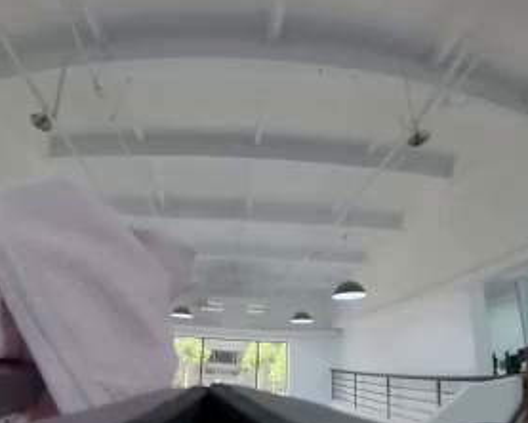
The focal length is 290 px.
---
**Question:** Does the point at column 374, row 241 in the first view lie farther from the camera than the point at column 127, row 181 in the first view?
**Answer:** yes

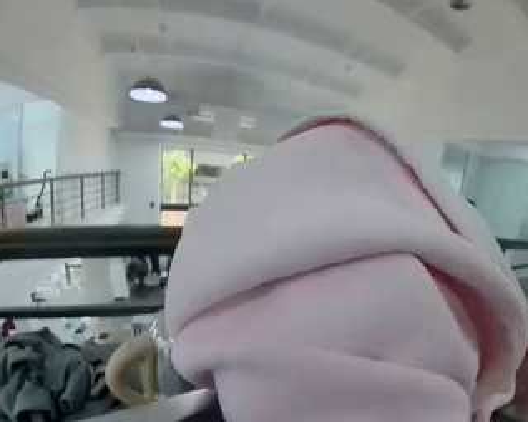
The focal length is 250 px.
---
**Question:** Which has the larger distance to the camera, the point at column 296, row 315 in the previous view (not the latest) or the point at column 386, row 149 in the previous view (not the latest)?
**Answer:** the point at column 296, row 315 in the previous view (not the latest)

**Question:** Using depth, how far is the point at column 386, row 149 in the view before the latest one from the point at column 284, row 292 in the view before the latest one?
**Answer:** roughly 4.22 metres

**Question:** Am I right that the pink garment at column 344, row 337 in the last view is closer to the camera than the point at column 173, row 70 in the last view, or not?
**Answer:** yes

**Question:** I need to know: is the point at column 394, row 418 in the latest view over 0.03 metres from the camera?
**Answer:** yes

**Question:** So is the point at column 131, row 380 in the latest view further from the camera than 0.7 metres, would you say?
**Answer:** no

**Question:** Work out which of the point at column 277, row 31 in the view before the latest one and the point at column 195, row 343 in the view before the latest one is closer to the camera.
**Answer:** the point at column 277, row 31 in the view before the latest one

